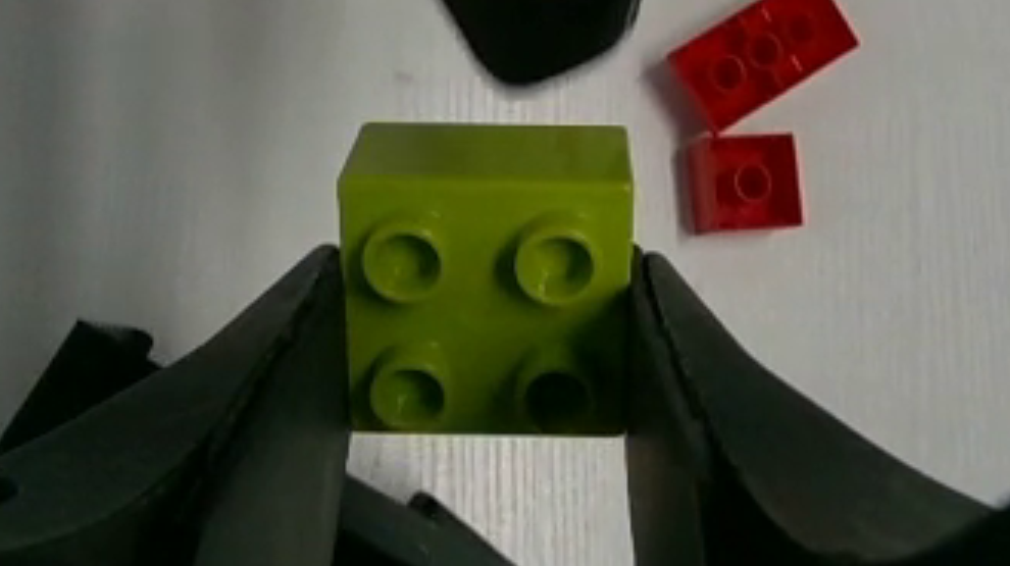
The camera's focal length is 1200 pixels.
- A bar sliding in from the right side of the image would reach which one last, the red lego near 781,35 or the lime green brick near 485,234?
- The lime green brick
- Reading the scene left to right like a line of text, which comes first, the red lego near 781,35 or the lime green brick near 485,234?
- The lime green brick
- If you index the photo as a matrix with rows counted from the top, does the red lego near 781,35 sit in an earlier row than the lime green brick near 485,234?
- Yes
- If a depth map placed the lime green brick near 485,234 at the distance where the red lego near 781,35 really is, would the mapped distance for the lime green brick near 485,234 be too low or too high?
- Too high
